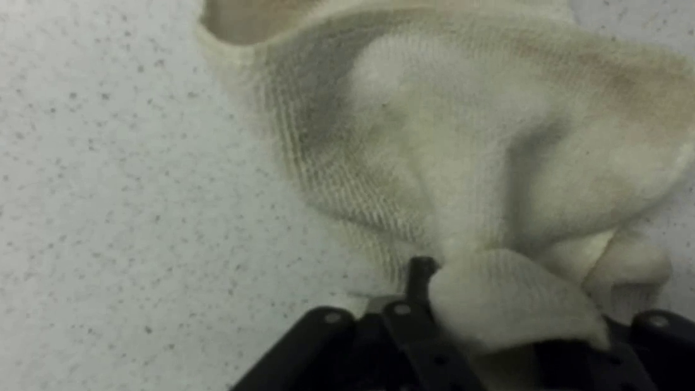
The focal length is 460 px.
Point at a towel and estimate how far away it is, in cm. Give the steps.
Pixel: (481, 131)
Endpoints: (205, 56), (628, 222)
Apparent size = sqrt((628 - 205)^2 + (222 - 56)^2) = 454 px
Actual size ≈ 15.3 cm
Distance from the camera = focal length * actual size / apparent size = 460 * 15.3 / 454 = 15.5 cm
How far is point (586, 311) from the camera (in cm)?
12.5
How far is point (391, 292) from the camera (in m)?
0.167
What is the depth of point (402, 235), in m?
0.158
